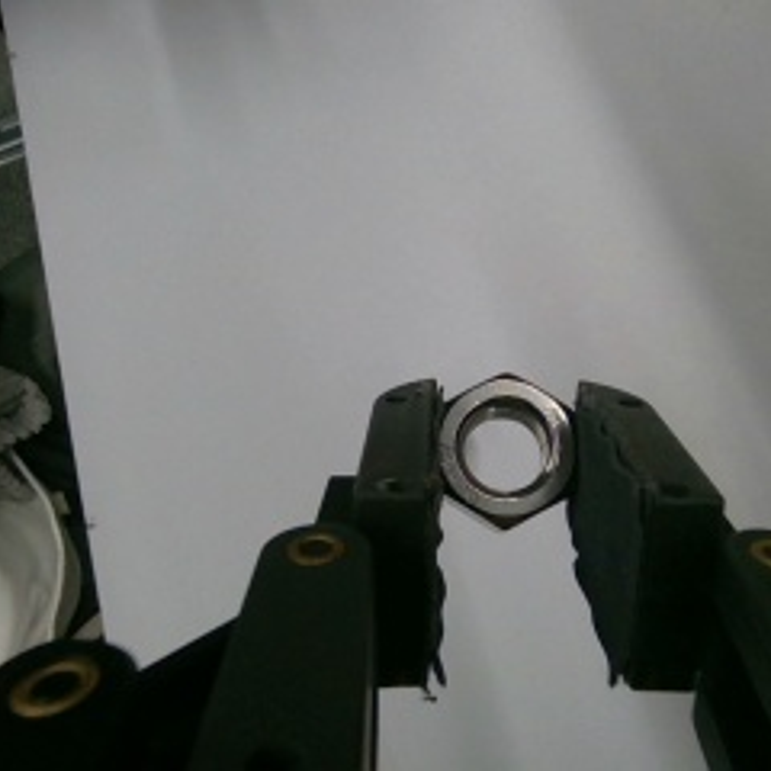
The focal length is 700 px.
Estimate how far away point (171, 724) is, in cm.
6.2
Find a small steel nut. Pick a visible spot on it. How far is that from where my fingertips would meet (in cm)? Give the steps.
Where the fingertips would meet: at (491, 426), depth ≈ 11.2 cm
Small steel nut: at (505, 396), depth ≈ 11.1 cm
Forward = object depth − fingertip depth = 11.1 − 11.2 = -0.1 cm
Right of the fingertips ≈ 0.2 cm
Down from the fingertips ≈ -0.5 cm
Total distance = √(forward² + right² + down²) = √((-0.1)² + 0.2² + (-0.5)²) = 0.5 cm
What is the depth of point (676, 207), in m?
0.218
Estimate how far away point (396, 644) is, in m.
0.078
